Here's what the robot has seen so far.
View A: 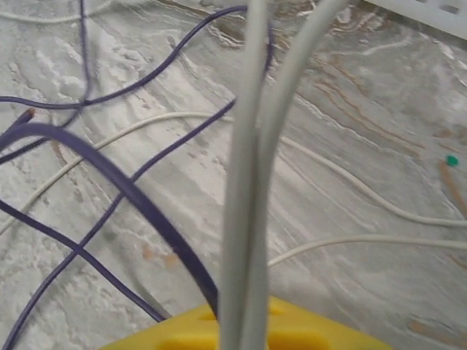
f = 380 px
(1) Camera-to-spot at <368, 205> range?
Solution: 4.4 inches
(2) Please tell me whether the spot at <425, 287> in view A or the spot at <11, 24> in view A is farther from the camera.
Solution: The spot at <11, 24> in view A
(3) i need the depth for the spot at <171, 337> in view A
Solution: 2.8 inches
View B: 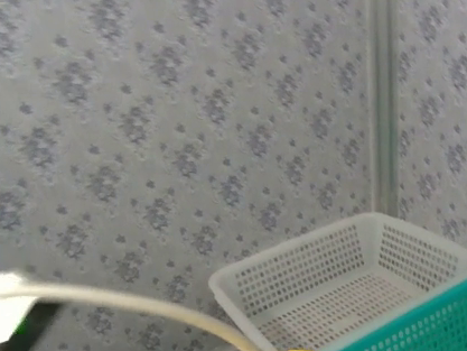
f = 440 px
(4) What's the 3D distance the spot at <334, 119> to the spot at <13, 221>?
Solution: 19.2 inches
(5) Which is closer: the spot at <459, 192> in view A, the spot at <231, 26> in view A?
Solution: The spot at <459, 192> in view A
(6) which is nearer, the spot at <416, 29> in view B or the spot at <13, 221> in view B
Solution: The spot at <13, 221> in view B
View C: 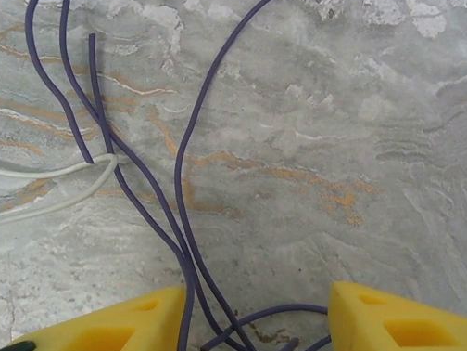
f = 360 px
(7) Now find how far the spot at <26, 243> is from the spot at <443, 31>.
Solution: 6.1 inches
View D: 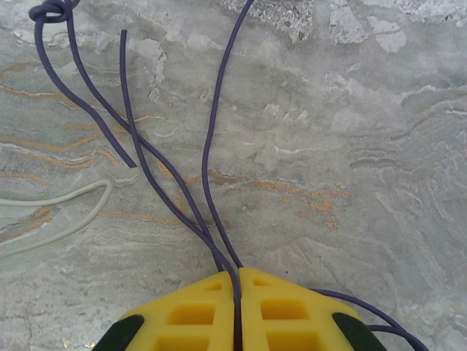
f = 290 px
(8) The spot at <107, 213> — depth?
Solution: 3.8 inches
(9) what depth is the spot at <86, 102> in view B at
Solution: 22.1 inches
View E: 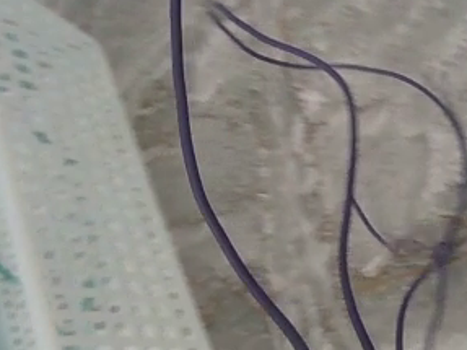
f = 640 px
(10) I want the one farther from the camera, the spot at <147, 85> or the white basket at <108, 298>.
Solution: The spot at <147, 85>
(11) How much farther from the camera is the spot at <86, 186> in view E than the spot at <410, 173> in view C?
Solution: 7.0 inches
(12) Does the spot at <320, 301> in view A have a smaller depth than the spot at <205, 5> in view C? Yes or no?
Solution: Yes
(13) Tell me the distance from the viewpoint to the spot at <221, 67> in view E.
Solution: 13.1 inches
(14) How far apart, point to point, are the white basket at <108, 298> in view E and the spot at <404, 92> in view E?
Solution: 5.6 inches
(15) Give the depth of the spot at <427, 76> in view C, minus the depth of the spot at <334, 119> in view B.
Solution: -23.8 inches
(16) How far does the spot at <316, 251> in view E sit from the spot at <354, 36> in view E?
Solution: 3.7 inches
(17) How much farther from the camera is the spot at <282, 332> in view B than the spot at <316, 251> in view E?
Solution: 15.6 inches
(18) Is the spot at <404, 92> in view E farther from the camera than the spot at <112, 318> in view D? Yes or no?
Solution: Yes
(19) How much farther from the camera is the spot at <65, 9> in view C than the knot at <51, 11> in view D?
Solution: 0.8 inches
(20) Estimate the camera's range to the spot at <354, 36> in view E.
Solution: 10.6 inches
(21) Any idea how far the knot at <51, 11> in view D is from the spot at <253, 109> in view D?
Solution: 3.1 inches
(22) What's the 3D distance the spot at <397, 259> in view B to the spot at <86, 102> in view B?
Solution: 21.7 inches
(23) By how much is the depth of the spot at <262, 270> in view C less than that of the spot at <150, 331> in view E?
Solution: 6.3 inches
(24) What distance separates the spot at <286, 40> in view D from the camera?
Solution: 4.2 inches
